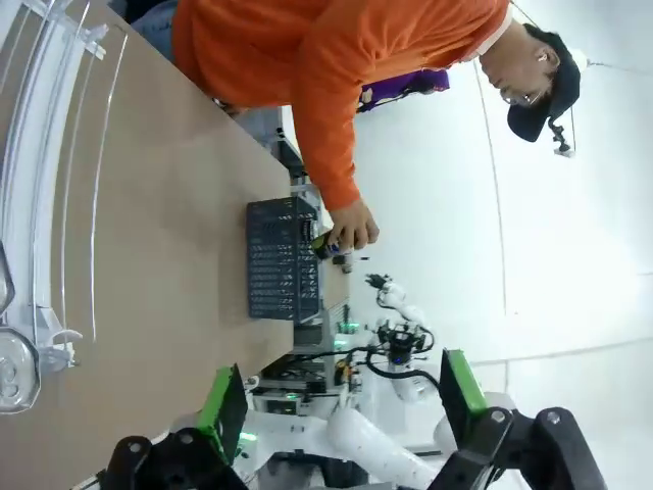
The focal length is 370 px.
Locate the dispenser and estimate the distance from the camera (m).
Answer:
(40,235), 0.292 m

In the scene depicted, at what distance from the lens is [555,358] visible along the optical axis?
3882mm

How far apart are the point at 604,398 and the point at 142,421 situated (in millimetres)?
5220

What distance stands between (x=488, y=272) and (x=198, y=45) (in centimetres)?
413.0

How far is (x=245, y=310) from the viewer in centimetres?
83.6

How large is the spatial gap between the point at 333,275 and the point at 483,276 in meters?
2.219

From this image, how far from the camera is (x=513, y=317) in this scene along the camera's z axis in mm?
4023

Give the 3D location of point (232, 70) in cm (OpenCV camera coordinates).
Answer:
(-18.9, -35.9, 60.5)

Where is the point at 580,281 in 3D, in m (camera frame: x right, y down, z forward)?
(3.047, 0.208, 3.874)

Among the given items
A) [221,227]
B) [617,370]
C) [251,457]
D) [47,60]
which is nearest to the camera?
[47,60]

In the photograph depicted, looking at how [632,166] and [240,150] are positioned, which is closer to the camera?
[240,150]

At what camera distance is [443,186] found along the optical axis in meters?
4.241

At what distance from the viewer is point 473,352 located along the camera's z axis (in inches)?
160.94

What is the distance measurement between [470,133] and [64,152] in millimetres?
4625

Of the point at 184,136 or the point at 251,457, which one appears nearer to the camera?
the point at 184,136

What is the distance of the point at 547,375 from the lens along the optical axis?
388.3 centimetres

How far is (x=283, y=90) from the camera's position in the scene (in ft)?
2.137

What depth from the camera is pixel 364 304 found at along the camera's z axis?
4220 millimetres
